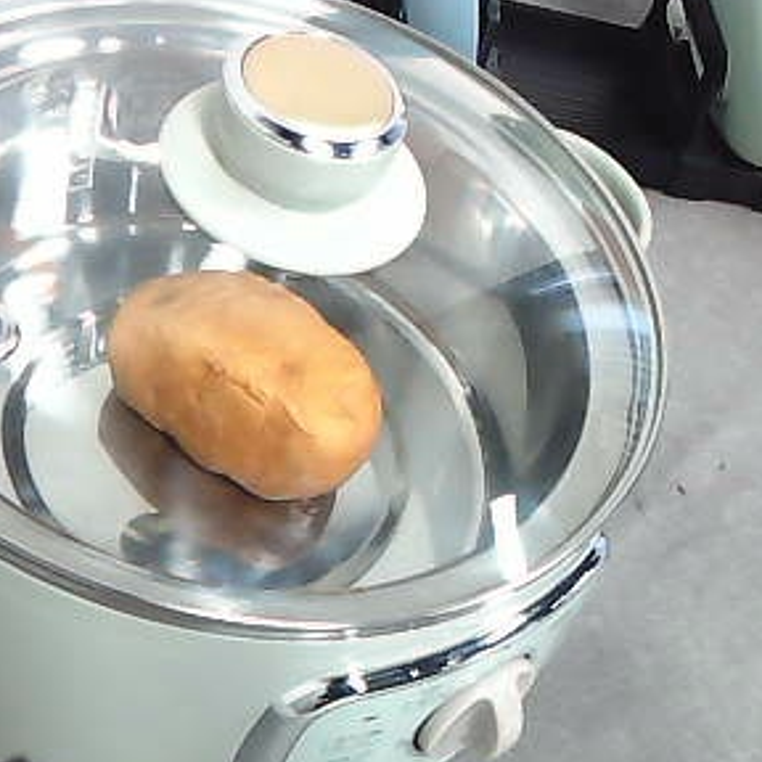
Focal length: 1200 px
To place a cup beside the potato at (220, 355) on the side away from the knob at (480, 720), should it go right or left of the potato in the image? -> left
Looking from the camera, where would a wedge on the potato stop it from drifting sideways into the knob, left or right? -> right
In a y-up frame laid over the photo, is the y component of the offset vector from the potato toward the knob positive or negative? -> negative
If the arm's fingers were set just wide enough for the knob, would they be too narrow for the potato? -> yes
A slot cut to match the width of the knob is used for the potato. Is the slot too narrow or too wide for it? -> too narrow
